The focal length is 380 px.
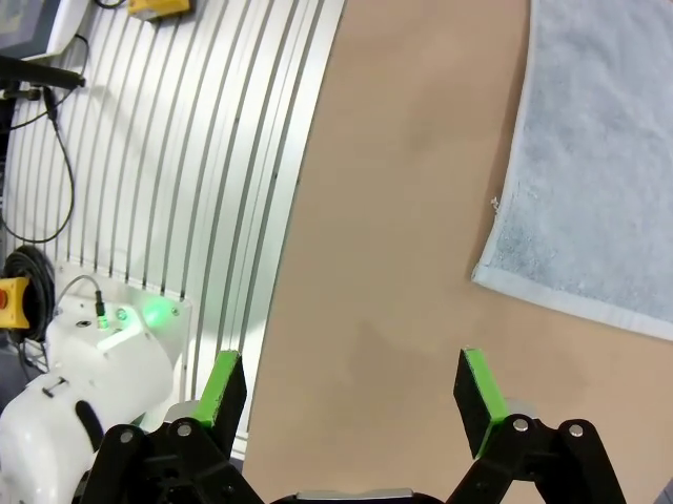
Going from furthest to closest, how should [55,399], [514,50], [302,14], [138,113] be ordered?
[138,113] → [302,14] → [55,399] → [514,50]

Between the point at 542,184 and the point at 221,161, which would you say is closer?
the point at 542,184

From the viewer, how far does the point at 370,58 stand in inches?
10.24

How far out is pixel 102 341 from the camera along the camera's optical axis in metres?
0.394

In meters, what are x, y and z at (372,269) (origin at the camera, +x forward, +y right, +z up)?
(0.292, 0.027, -0.008)

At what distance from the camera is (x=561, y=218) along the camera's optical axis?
0.269m

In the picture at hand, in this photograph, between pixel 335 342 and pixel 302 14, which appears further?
pixel 302 14

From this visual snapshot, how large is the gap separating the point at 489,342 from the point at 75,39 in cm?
67.3

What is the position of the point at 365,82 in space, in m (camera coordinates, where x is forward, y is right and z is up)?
(0.265, 0.021, 0.132)

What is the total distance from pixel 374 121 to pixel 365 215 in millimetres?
72

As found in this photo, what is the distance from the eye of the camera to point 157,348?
455 mm

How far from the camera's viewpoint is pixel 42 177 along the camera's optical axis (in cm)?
45.5

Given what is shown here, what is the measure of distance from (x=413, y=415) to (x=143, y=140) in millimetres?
444

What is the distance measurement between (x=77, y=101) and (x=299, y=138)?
0.348 metres

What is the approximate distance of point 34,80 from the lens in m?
0.293

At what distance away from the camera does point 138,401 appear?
408mm

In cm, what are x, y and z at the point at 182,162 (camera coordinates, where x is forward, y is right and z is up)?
(42.9, -19.0, 11.8)

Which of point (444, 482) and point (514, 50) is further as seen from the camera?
point (444, 482)

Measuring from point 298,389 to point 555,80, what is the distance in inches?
13.44

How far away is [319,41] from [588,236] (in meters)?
0.346

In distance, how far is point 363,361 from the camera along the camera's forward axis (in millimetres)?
309

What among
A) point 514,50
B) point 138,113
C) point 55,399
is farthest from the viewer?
point 138,113

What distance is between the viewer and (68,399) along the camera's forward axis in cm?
30.8
